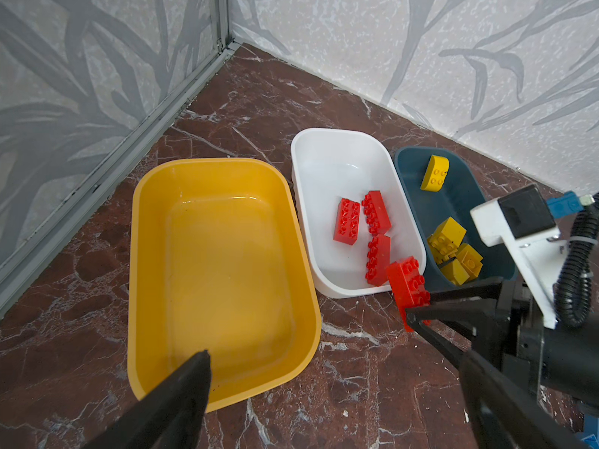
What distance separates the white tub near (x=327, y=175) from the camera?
I'd estimate 435 mm.

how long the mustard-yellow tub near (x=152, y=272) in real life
It's 246 mm long.

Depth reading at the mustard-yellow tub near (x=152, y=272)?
About 261 mm.

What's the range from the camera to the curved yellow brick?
Close to 463 mm.

